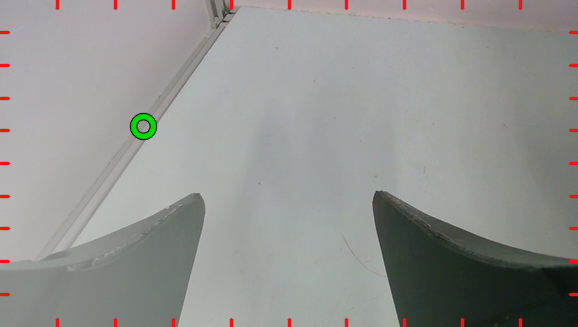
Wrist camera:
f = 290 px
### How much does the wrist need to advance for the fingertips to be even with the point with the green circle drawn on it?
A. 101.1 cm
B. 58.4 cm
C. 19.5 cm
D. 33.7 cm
C. 19.5 cm

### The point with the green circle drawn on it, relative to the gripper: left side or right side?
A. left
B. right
A. left

